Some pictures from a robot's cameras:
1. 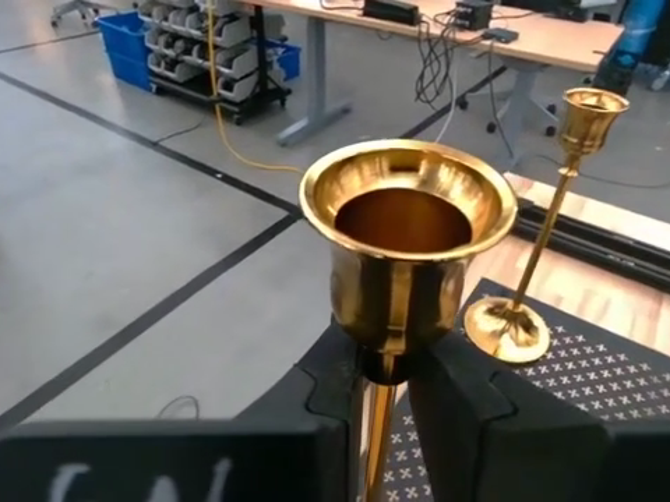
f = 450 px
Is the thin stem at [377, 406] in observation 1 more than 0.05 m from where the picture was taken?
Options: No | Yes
Yes
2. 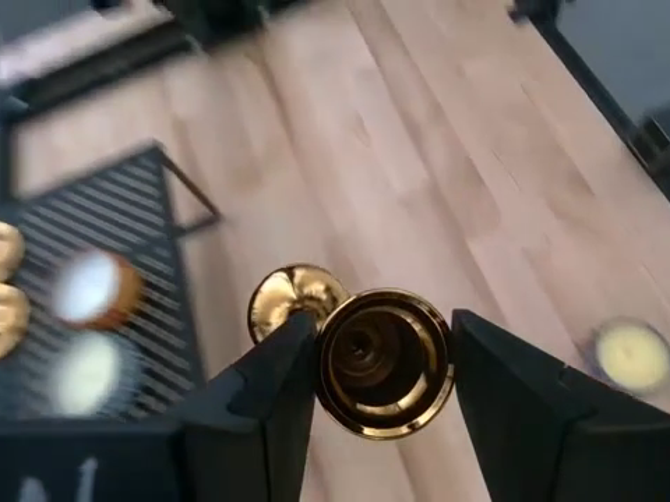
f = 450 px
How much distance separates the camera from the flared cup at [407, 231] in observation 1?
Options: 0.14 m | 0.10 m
0.10 m
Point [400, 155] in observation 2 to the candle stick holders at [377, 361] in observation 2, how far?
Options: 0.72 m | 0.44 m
0.44 m
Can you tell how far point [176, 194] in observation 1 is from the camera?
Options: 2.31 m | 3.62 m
2.31 m
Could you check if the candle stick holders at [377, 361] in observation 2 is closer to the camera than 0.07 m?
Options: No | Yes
No
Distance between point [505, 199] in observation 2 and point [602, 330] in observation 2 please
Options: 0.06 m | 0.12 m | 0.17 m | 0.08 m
0.17 m
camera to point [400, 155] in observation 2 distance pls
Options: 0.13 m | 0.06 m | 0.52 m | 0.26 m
0.52 m
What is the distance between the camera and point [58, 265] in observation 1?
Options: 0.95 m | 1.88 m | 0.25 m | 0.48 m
1.88 m
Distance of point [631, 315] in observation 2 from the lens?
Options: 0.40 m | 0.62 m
0.40 m
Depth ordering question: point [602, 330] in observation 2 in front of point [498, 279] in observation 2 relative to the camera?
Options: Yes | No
Yes
